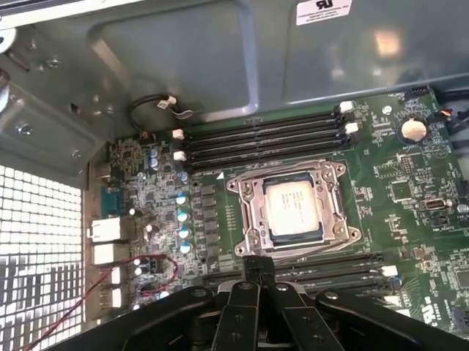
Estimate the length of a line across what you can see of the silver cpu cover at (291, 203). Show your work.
Real size: about 7.5 cm
Endpoints: (286, 165), (299, 255)
Size in pixels = sqrt((299 - 286)^2 + (255 - 165)^2) = 91 px
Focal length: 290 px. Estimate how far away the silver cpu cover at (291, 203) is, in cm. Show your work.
Depth = focal length * real size / size in pixels = 290 * 7.5 / 91 = 23.9 cm
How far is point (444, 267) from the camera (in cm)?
22.1
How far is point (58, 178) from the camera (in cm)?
20.5
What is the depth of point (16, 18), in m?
0.130
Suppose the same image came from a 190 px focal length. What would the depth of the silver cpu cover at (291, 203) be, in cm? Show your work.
Depth = focal length * real size / size in pixels = 190 * 7.5 / 91 = 15.7 cm
